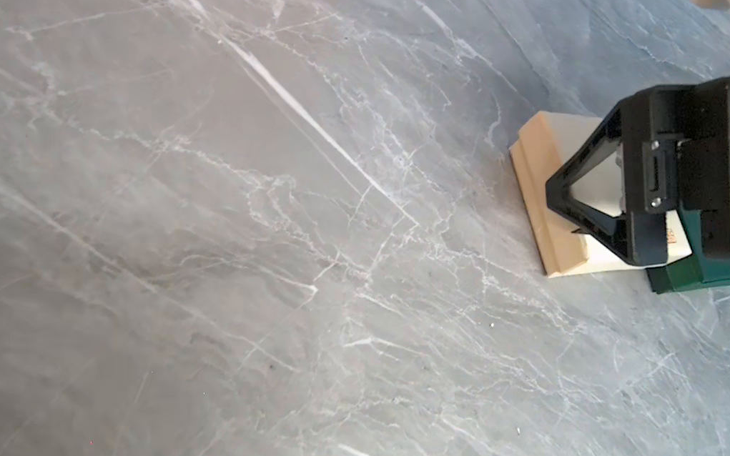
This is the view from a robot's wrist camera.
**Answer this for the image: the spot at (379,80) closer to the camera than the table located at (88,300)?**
Nope.

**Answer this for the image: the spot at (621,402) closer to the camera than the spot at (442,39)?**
Yep.

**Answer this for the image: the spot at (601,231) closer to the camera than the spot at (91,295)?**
Nope.

